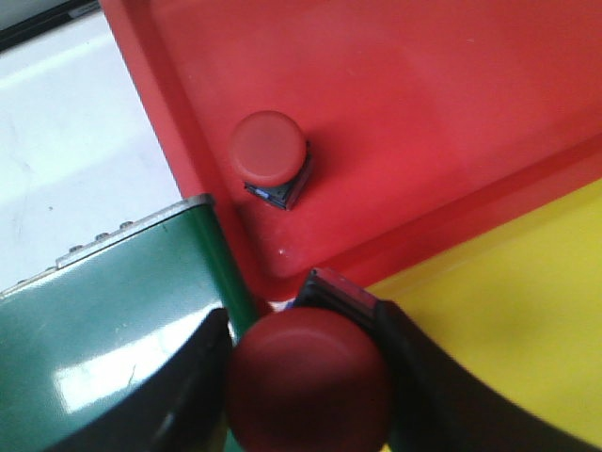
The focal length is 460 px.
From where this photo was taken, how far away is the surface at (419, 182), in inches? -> 11.6 inches.
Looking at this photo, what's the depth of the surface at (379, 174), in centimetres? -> I'd estimate 29.7 centimetres.
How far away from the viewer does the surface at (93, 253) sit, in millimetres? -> Approximately 228 millimetres.
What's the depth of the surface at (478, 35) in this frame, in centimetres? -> Approximately 30.6 centimetres.
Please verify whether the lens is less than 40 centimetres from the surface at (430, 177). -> Yes.
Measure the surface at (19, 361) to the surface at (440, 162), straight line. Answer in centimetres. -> About 25.7 centimetres.
